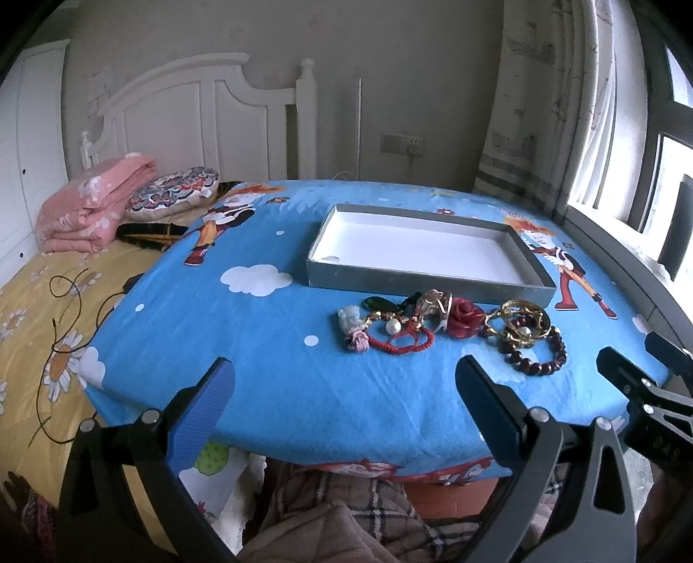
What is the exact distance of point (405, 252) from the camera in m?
0.347

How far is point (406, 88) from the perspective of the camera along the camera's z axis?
81.9 cm

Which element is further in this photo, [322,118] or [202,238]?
[322,118]

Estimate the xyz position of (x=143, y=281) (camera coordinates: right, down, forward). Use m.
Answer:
(-0.276, -0.004, 0.289)

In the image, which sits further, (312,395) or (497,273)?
(497,273)

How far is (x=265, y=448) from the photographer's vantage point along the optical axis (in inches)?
6.27

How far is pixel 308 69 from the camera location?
30.21 inches

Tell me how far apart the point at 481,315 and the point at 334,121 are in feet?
3.228

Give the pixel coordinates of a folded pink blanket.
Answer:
(93, 212)

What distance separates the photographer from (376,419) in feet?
0.562

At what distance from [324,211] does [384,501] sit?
453 millimetres

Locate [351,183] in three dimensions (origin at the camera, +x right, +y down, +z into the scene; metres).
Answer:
(0.015, -0.238, 0.596)

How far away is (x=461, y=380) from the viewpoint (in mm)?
99

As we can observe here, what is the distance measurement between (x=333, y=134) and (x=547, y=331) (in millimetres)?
1018

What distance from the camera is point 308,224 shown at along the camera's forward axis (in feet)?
1.377

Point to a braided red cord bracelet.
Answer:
(401,344)

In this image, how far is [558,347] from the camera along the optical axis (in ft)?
0.681

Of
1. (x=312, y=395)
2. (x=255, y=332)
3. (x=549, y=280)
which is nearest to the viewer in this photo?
(x=312, y=395)

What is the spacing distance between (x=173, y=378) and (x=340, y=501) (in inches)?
8.86
